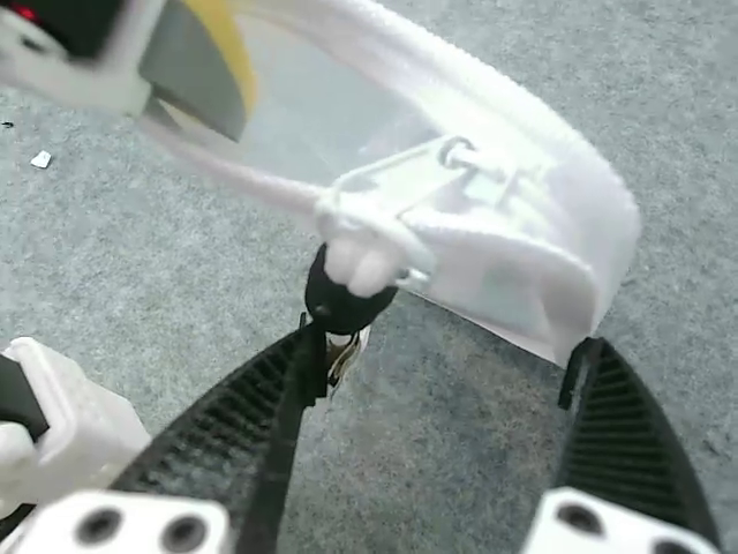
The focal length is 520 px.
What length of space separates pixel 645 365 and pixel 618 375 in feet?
0.554

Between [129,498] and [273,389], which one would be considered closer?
[129,498]

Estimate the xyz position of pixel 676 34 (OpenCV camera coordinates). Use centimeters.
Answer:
(21.4, -16.2, 35.5)

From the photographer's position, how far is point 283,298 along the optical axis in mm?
297

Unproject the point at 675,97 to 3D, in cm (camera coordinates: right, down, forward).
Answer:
(19.7, -11.0, 32.8)

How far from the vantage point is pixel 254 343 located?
0.939 ft

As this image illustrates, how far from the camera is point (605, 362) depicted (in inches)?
4.43

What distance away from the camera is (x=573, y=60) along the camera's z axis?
14.00 inches

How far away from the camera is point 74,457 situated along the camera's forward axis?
18.4cm

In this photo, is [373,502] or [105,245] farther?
[105,245]

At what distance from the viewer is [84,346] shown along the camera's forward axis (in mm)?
297

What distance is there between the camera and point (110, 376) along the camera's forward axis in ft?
0.940

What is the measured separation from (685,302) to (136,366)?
290 millimetres

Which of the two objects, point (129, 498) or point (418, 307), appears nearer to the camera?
point (129, 498)

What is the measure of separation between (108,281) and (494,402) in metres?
0.234

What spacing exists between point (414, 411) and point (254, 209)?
0.528 feet

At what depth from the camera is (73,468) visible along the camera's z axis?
0.186m

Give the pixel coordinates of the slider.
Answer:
(461, 152)
